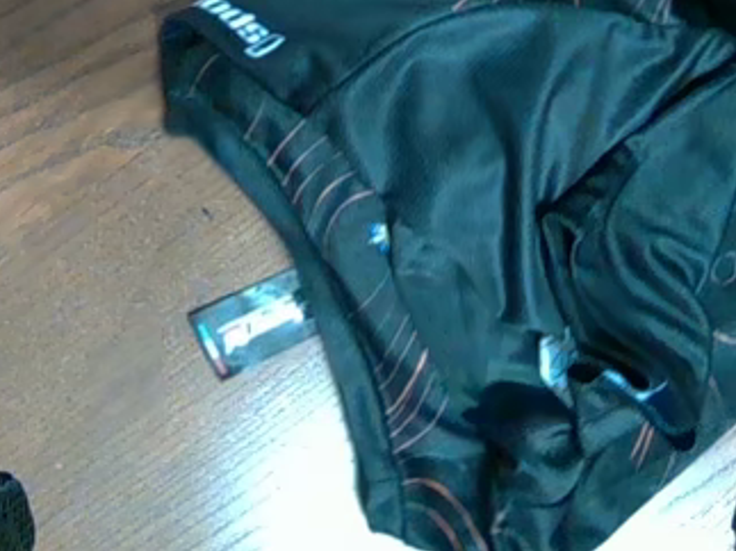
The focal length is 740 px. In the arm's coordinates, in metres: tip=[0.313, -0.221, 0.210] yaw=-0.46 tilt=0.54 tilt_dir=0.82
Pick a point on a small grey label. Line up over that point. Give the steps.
Small grey label: pixel (249, 329)
Going straight down, the gripper lands at: (294, 357)
Error right in the image: about -0.019 m
Error up in the image: about 0.012 m
Image right, in the arm's axes = (cos(yaw), sin(yaw)) = (cos(-0.46), sin(-0.46)) = (0.896, -0.444)
Image up, in the arm's axes = (-sin(yaw), cos(yaw)) = (0.444, 0.896)
Move = error right * image right + error up * image up = -0.019 * (0.896, -0.444) + 0.012 * (0.444, 0.896) = (-0.012, 0.019) m
New position = tip + move = (0.313, -0.221) + (-0.012, 0.019) = (0.301, -0.202) m
Distance to move = sqrt((-0.012)^2 + 0.019^2) = 0.022 m
Already lined up (within 0.02 m)? 0.022 >= 0.02, so no
